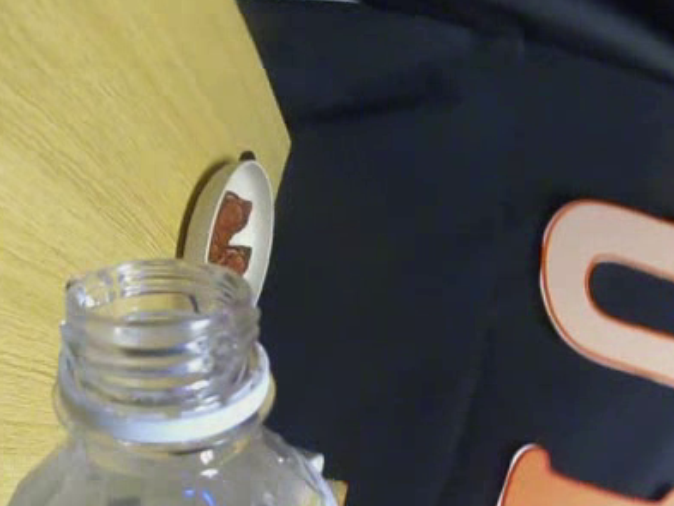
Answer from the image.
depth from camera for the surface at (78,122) 33.8 cm.
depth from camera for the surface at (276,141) 75.7 cm.
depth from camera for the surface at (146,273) 8.5 cm.
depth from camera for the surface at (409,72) 89.6 cm.
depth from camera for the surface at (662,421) 61.9 cm.
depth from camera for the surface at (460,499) 58.6 cm.
